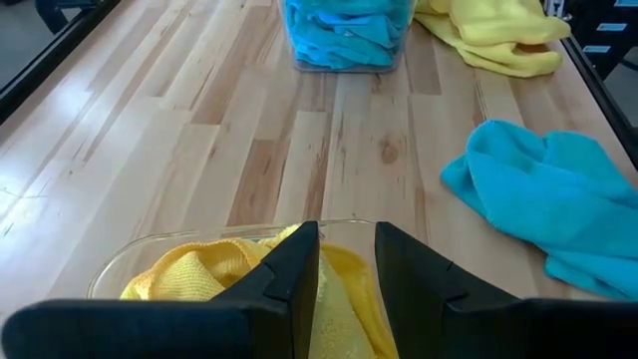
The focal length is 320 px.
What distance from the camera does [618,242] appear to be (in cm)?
24.8

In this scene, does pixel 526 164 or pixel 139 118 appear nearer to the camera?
pixel 526 164

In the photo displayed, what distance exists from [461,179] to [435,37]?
0.902 feet

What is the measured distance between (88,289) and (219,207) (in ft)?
0.419

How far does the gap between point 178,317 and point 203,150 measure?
35.2 cm

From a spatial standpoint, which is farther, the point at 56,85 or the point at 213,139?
the point at 56,85

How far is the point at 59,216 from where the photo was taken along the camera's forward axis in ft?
1.038

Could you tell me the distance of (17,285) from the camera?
27.7 cm

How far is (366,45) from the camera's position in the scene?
0.383 m

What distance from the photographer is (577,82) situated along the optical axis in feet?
1.347

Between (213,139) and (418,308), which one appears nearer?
(418,308)

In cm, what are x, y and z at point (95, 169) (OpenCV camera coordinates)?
(-24.7, -1.5, 35.0)

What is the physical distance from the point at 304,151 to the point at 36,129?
331mm

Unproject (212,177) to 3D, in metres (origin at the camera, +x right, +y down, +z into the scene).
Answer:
(-0.114, -0.006, 0.340)

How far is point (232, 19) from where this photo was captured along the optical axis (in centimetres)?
52.9

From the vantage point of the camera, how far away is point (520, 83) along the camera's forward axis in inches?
16.27

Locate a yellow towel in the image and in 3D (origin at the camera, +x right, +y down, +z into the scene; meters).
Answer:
[215, 268], at (-0.058, 0.047, 0.176)

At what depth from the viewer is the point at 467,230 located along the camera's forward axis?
29.6 centimetres
